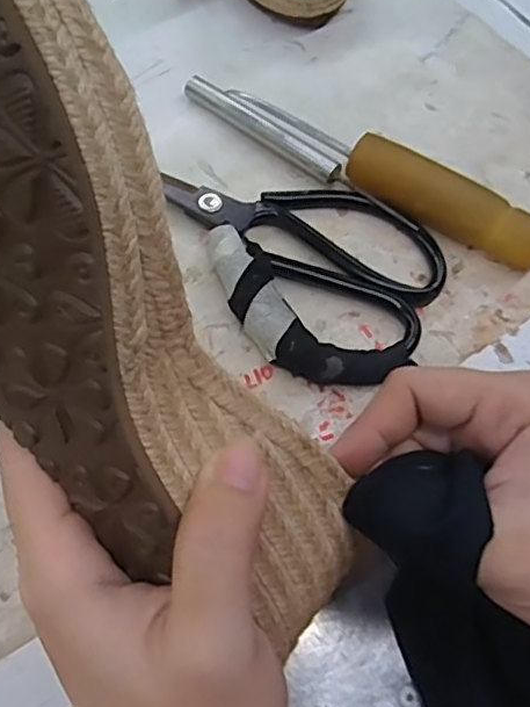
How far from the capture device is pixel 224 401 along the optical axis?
193mm

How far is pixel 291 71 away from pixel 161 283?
0.874ft

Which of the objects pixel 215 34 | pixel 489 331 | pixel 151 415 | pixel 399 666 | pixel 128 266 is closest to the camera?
pixel 128 266

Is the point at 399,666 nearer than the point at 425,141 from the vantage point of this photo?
Yes

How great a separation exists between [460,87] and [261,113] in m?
0.130

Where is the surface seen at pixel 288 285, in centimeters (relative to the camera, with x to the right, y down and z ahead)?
(1.1, -3.3, 31.2)

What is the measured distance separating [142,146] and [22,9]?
36mm

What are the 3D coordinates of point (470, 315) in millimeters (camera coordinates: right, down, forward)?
(98, -19, 316)

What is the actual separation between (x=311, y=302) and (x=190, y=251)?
0.065m

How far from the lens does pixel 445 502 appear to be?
200 millimetres

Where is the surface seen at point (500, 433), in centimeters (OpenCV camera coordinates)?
(7.5, 2.5, 21.6)

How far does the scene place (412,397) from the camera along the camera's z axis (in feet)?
0.730

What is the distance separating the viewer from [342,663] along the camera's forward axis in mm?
269

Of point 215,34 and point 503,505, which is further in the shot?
point 215,34

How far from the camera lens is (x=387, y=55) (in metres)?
0.391

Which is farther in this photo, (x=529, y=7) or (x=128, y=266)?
(x=529, y=7)

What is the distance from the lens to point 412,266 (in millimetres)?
324

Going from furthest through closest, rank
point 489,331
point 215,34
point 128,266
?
1. point 215,34
2. point 489,331
3. point 128,266

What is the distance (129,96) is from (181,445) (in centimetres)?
9.2

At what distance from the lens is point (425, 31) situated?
0.403 meters

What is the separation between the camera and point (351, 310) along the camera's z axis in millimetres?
311

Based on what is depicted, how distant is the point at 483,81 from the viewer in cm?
38.5

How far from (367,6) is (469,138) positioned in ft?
0.399
